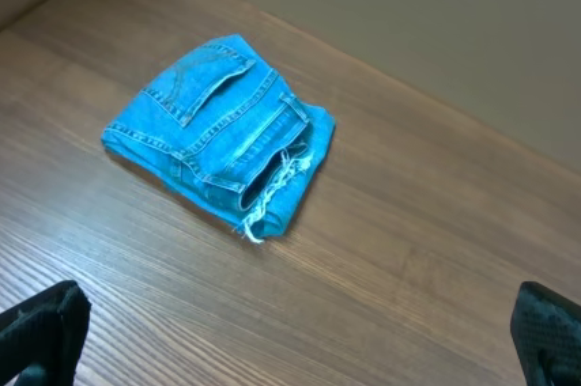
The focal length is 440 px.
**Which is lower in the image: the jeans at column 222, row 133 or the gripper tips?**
The gripper tips

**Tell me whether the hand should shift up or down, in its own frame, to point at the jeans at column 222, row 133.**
Down

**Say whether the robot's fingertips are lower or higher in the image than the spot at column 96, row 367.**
Higher

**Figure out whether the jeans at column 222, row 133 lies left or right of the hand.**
Left

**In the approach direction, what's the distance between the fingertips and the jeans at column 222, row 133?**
Around 40.8 centimeters

